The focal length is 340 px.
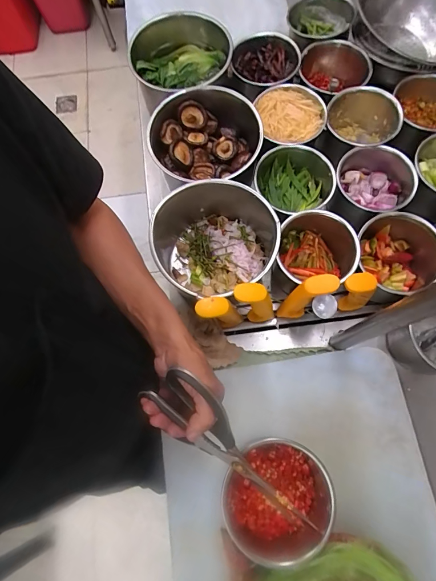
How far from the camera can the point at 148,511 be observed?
3.994 feet

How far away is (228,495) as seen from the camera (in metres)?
0.41

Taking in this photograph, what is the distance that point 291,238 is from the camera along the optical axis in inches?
21.05

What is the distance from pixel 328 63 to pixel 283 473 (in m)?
0.72

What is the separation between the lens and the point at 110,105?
5.818 feet

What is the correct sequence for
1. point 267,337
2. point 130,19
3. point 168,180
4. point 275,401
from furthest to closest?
point 130,19
point 168,180
point 267,337
point 275,401

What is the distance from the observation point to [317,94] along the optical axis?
575 mm

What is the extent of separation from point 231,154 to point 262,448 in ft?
1.51

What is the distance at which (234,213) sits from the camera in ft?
1.85

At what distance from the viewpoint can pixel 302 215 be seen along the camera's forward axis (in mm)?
507

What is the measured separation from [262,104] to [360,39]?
222 mm

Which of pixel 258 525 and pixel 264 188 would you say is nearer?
pixel 258 525

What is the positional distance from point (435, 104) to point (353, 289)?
0.41m

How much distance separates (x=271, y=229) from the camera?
55.8cm

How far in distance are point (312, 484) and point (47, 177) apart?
45.1 cm

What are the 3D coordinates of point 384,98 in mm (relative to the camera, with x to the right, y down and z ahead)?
(271, -313, 549)

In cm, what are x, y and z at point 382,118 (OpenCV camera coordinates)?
(28.4, -29.7, 58.4)

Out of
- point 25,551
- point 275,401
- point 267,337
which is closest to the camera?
point 275,401

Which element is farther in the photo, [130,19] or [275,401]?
[130,19]

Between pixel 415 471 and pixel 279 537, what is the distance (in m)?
0.20

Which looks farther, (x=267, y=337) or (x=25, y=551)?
(x=25, y=551)

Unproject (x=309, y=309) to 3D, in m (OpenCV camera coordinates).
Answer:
(0.148, 0.030, 0.549)

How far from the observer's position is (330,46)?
2.064 ft
